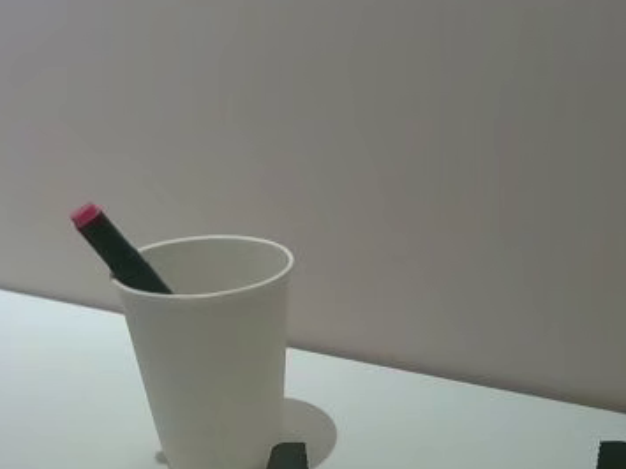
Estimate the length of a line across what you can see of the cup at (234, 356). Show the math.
True span ≈ 7.0 cm
Endpoints: (144, 378), (286, 344)
Apparent span = √((286 - 144)² + (378 - 344)²) = 146 px
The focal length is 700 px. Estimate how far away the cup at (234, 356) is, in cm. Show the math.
Distance from the camera = focal length · true span / apparent span = 700 · 7.0 / 146 = 33.6 cm
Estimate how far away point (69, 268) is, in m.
0.572
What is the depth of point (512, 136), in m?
0.401
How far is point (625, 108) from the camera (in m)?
0.373
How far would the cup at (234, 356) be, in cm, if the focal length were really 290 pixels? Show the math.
Distance from the camera = focal length · true span / apparent span = 290 · 7.0 / 146 = 13.9 cm
